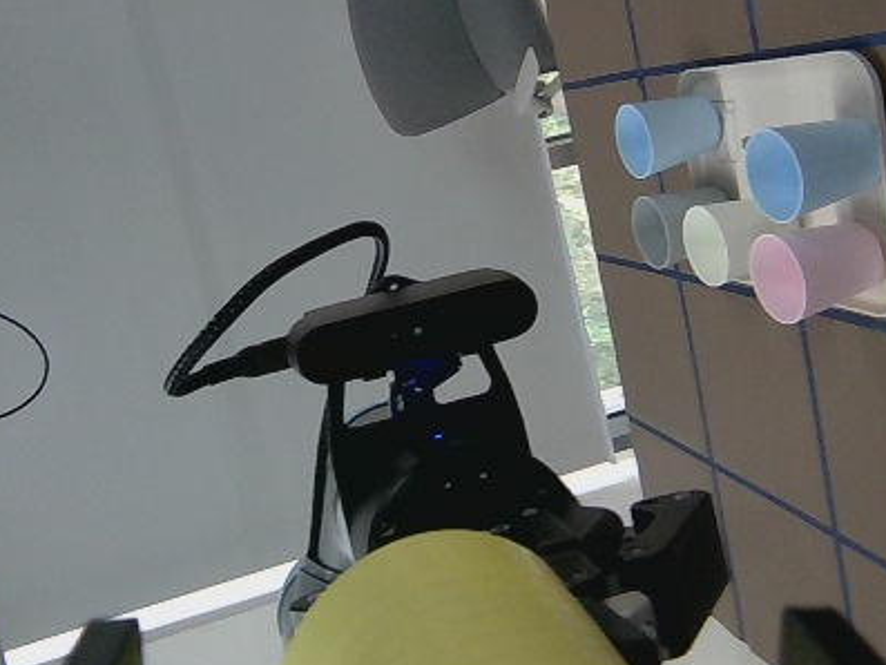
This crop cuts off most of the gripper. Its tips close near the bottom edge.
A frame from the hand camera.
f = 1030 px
Query: What two moves in the plane at right angles to the fingers would put the TCP in line with the cup seen at (460, 663) (mm)?
Result: 3 millimetres right / 18 millimetres down
Query: What's the approach distance from the fingertips to the cup seen at (460, 663) (mm)?
Result: 29 millimetres
